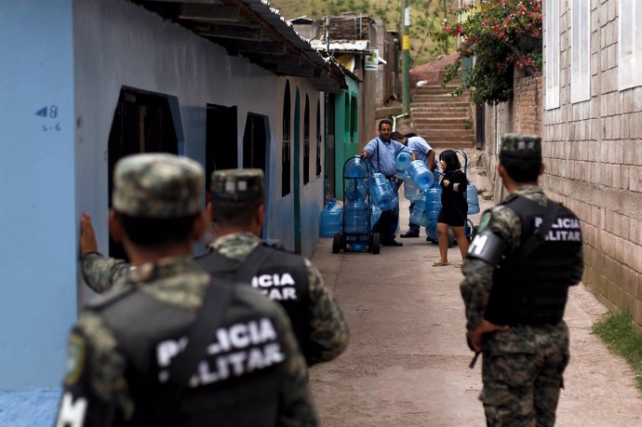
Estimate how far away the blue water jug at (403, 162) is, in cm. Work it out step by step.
Endpoints: (403, 151), (403, 171)
True size ≈ 29.3 cm
Size in the image = 171 − 151 = 20 px
Focal length ≈ 1070 px
Depth = focal length × true size / size in the image = 1070 × 29.3 / 20 = 1567.5 cm
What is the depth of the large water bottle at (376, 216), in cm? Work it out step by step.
Endpoints: (374, 205), (373, 226)
True size ≈ 30.8 cm
Size in the image = √((374 − 373)² + (226 − 205)²) = 21 px
Depth = focal length × true size / size in the image = 1070 × 30.8 / 21 = 1569.3 cm
